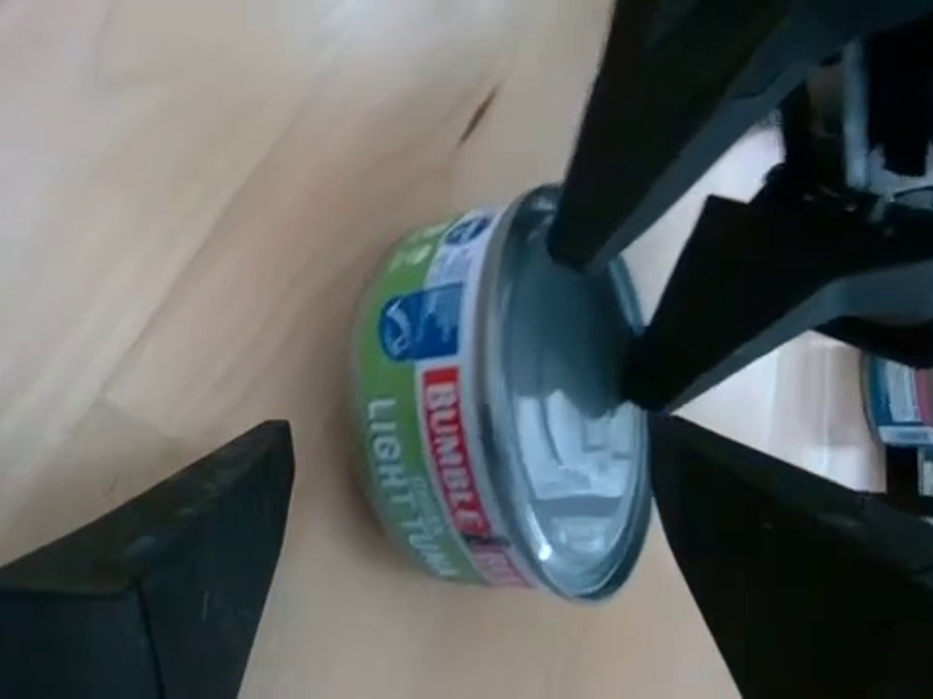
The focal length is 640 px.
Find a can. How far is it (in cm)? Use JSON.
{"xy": [508, 488], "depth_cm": 10.8}
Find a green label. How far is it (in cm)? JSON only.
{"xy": [409, 505], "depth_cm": 12.2}
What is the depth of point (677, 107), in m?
0.112
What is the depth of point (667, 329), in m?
0.158
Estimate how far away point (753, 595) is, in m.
0.078
